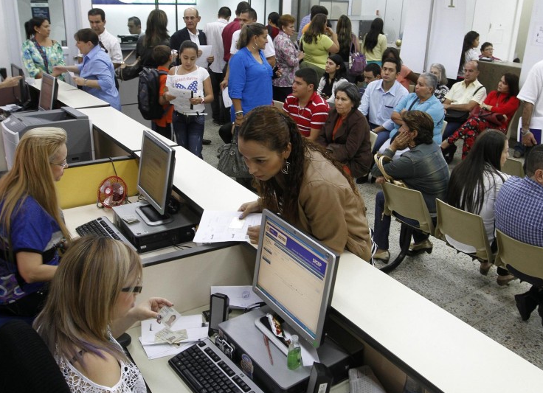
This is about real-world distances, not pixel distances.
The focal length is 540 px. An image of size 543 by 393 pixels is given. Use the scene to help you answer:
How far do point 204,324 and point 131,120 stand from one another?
2.38 m

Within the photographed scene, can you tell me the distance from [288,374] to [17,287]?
137 cm

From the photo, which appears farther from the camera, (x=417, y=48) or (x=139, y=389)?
(x=417, y=48)

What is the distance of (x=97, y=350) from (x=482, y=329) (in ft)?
8.45

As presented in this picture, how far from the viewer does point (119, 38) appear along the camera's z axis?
326 inches

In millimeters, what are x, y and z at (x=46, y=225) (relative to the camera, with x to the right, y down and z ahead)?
(-973, 125, 2319)

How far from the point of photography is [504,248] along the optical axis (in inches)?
125

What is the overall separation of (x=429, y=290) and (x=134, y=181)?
2.16m

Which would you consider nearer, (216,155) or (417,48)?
(216,155)

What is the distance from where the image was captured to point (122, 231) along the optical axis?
2.85m

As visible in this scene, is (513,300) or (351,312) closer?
(351,312)

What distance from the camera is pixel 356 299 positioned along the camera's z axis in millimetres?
1819

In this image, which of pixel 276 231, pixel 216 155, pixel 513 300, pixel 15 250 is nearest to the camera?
pixel 276 231

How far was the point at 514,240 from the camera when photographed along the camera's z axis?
9.93ft

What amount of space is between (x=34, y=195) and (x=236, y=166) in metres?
2.20

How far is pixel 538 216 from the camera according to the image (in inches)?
119

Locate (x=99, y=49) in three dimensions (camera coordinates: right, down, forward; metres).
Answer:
(-1.65, -1.42, 5.13)

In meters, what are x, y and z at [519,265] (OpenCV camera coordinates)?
(1.43, 0.40, 3.09)

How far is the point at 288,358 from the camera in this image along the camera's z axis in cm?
173

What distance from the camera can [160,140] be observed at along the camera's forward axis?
2745 mm

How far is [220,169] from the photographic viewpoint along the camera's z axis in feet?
14.3

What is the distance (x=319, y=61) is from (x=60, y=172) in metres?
5.38

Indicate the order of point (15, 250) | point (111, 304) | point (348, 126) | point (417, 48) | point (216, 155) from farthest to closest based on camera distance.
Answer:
point (417, 48), point (216, 155), point (348, 126), point (15, 250), point (111, 304)
